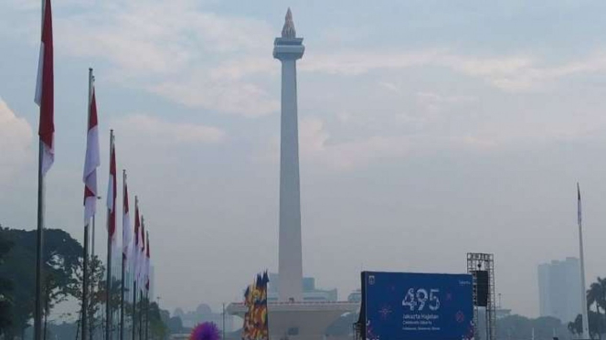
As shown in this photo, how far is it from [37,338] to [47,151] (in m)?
4.10

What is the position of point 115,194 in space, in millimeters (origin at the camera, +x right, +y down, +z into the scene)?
(-6110, 790, 36656)

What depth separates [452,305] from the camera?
39.6m

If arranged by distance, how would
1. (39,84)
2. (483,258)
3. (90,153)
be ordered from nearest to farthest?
(39,84)
(90,153)
(483,258)

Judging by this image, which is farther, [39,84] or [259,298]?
[259,298]

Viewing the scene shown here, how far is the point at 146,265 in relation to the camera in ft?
186

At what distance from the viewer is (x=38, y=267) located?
2386cm

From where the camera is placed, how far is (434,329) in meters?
39.2

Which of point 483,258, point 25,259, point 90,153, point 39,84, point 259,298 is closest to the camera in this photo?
point 39,84

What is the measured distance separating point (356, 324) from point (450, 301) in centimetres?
345

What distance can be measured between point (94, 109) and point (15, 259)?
49.0 meters

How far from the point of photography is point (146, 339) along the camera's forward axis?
72625 millimetres

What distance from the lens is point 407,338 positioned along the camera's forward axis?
1521 inches

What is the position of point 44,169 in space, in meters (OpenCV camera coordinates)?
(-5.47, -0.01, 23.75)

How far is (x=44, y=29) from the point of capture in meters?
24.1

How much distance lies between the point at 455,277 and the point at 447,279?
37 centimetres

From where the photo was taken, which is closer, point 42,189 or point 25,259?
point 42,189

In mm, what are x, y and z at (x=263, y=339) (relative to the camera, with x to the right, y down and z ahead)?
(-2126, 9173, 60812)

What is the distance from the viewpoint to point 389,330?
38406 mm

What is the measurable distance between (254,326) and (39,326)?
38545mm

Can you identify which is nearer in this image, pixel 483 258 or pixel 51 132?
pixel 51 132

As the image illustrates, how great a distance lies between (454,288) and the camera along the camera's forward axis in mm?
39812

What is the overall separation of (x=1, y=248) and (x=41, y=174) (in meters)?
32.8
